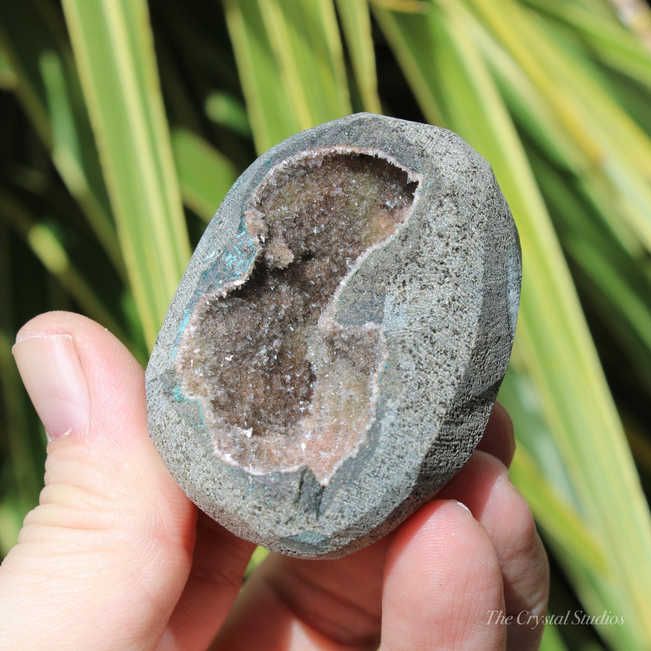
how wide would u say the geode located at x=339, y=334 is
Close to 4.6 cm.

